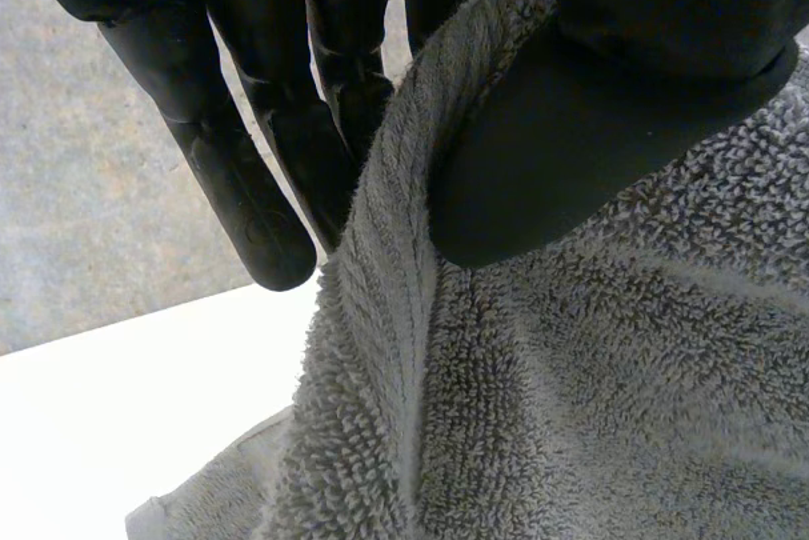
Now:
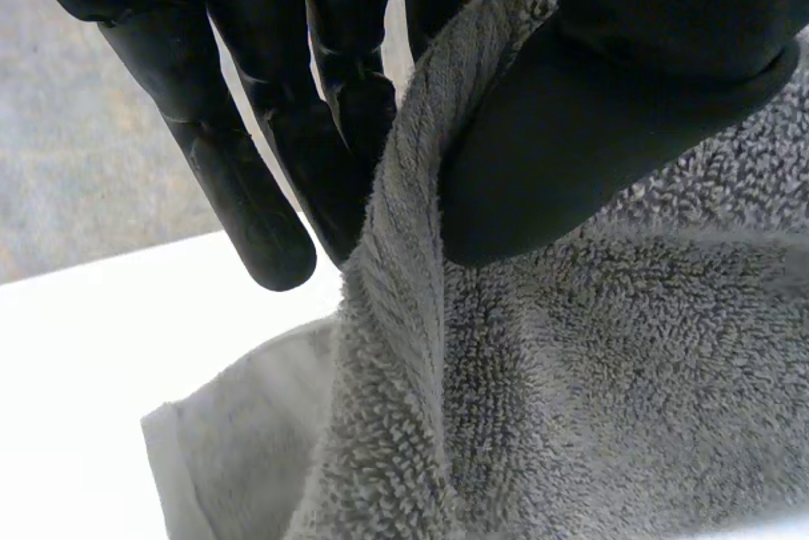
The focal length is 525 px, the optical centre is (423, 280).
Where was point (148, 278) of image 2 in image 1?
[136, 350]
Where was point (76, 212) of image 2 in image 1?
[63, 284]
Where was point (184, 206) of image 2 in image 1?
[173, 273]
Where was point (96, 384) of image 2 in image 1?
[80, 474]
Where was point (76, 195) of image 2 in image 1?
[63, 267]
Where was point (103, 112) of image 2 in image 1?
[91, 184]
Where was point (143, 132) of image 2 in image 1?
[131, 202]
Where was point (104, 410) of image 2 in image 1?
[88, 503]
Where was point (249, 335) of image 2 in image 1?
[241, 412]
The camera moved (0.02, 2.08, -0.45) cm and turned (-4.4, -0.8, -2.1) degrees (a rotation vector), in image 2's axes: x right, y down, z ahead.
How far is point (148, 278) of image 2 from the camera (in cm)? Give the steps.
Same point in image 1: (136, 350)
Lens distortion: small
Corrected for the turn = (136, 350) rotated by (4.4, 0.8, 2.1) degrees = (146, 299)
Disparity in y = 299 - 278 = 21 px
Pixels from centre = 299 - 280 = 19 px
Depth = (focal length * move down - pixels from centre * move ahead) / disparity = (525 * 2.08 - 19 * (-0.45)) / 21 = (1092 - (-8.55)) / 21 = 1100.55 / 21 = 52.4 cm
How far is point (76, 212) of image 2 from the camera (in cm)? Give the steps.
Same point in image 1: (63, 284)
Lens distortion: small
Corrected for the turn = (63, 284) rotated by (4.4, 0.8, 2.1) degrees = (73, 231)
Disparity in y = 231 - 212 = 19 px
Pixels from centre = 231 - 280 = -49 px
Depth = (focal length * move down - pixels from centre * move ahead) / disparity = (525 * 2.08 - (-49) * (-0.45)) / 19 = (1092 - 22.05) / 19 = 1069.95 / 19 = 56.3 cm
